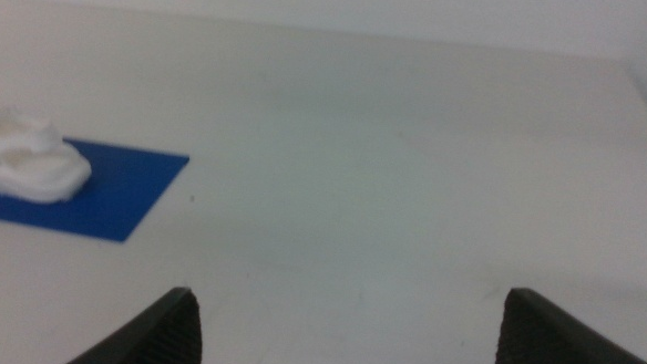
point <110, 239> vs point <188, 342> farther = point <110, 239>
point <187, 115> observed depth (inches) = 18.2
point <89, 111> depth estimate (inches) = 18.0
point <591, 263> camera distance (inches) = 13.1
